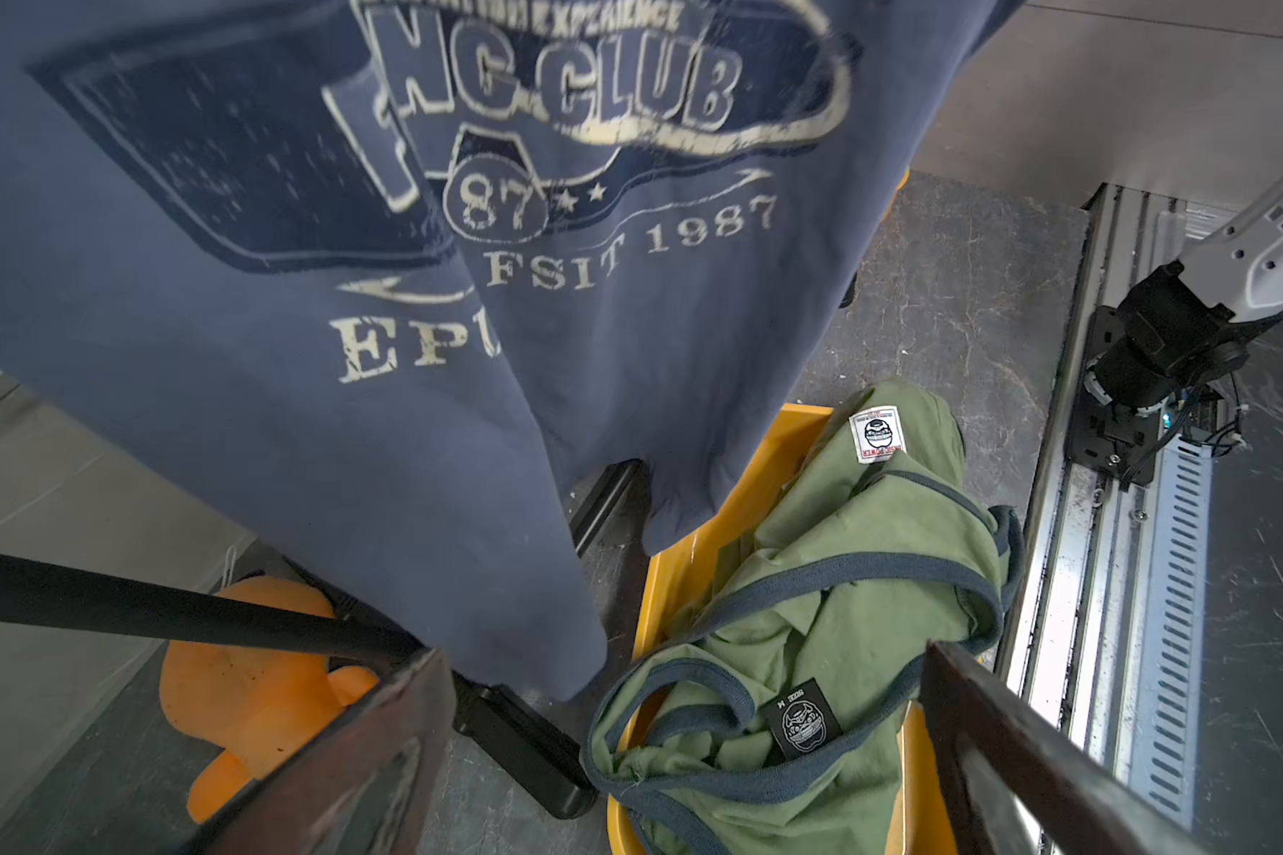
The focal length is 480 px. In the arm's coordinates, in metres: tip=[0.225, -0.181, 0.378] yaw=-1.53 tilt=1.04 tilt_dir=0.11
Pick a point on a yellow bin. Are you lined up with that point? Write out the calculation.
Yellow bin: at (682, 569)
Where the gripper would land if lowered vertically: (731, 715)
Offset right in the picture ~ -0.043 m
Offset up in the picture ~ 0.113 m
Picture right, in the arm's axes = (cos(yaw), sin(yaw)) = (cos(-1.53), sin(-1.53)) = (0.041, -0.999)
Picture up, in the arm's axes = (-sin(yaw), cos(yaw)) = (0.999, 0.041)
Move = offset right * picture right + offset up * picture up = -0.043 * (0.041, -0.999) + 0.113 * (0.999, 0.041) = (0.111, 0.048) m
New position = tip + move = (0.225, -0.181) + (0.111, 0.048) = (0.336, -0.133) m
Length of the move = sqrt(0.111**2 + 0.048**2) = 0.121 m
Lined up (within 0.02 m)? 0.121 >= 0.02, so no
